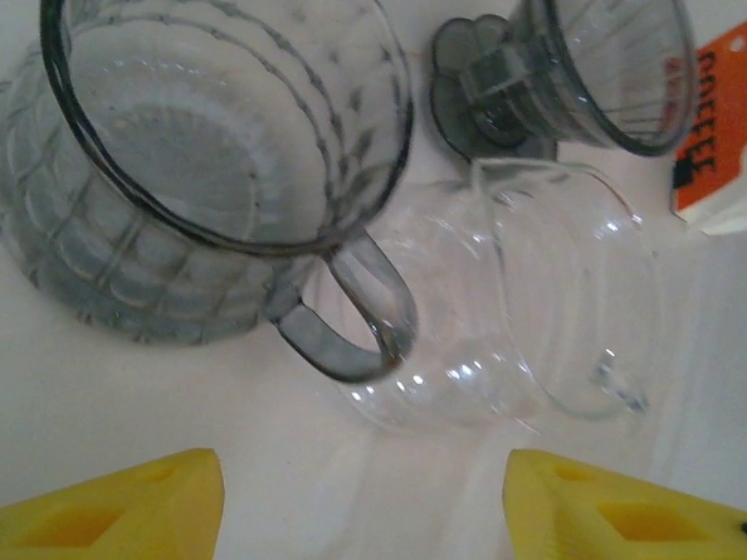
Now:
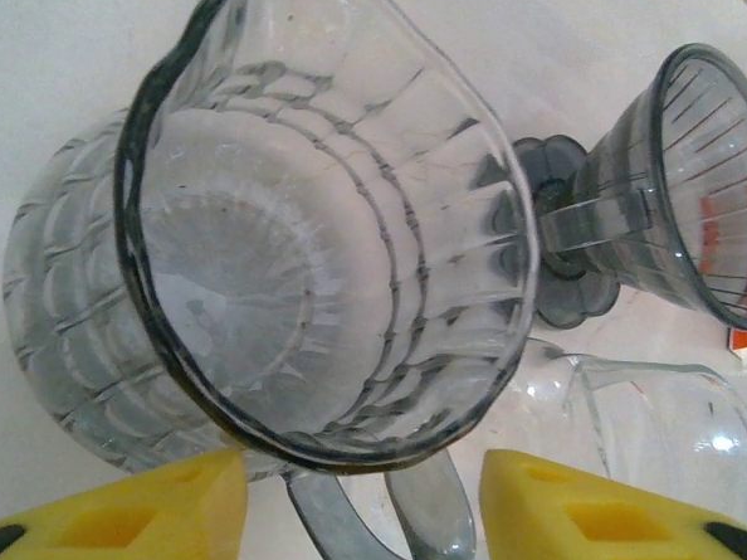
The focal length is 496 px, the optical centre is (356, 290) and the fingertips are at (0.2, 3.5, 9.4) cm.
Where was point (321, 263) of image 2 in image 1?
[256, 147]
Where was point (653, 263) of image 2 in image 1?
[562, 105]
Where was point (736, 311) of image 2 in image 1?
[648, 143]
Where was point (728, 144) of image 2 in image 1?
out of view
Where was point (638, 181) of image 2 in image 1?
[539, 32]
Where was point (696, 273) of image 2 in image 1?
[595, 104]
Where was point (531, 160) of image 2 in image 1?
[464, 42]
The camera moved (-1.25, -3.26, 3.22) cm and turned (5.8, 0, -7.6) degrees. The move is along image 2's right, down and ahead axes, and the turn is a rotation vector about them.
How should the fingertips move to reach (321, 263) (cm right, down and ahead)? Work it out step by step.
In image 1: (256, 147)
Lens distortion: small
Corrected for the turn = (256, 147) rotated by (-5.8, 0, 7.6) degrees = (274, 188)
Shift in y = 188 − 263 = -75 px
Pixels from centre = 188 − 290 = -102 px
Depth = (focal length × move down − pixels from centre × move ahead) / shift = (496 × (-3.26) − (-102) × 3.22) / (-75) = (-1616.96 − (-328.44)) / (-75) = -1288.52 / (-75) = 17.2 cm
Right of the camera = (x − centre x) × depth / focal length = (321 − 356) × 17.2 / 496 = -1.2 cm
Down from the camera = (y − centre y) × depth / focal length = (263 − 290) × 17.2 / 496 = -0.9 cm
From the fingertips = (right, down, depth) − fingertips = (-1.2, -0.9, 17.2) − (0.2, 3.5, 9.4) = (-1.4, -4.4, 7.8) cm
Is that point where the fingertips would close? no
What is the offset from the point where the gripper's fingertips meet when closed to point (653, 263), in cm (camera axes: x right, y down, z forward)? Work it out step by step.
In image 1: (562, 105)
Lens distortion: small
Corrected for the turn = (562, 105) rotated by (-5.8, 0, 7.6) degrees = (575, 188)
Shift in x = 575 − 653 = -78 px
Pixels from centre = 575 − 356 = 219 px
Depth = (focal length × move right − pixels from centre × move ahead) / shift = (496 × (-1.25) − 219 × 3.22) / (-78) = (-620 − 705.18) / (-78) = -1325.18 / (-78) = 17.0 cm
Right of the camera = (x − centre x) × depth / focal length = (653 − 356) × 17.0 / 496 = 10.2 cm
Down from the camera = (y − centre y) × depth / focal length = (263 − 290) × 17.0 / 496 = -0.9 cm
From the fingertips = (right, down, depth) − fingertips = (10.2, -0.9, 17.0) − (0.2, 3.5, 9.4) = (10.0, -4.4, 7.6) cm
Is that point where the fingertips would close? no
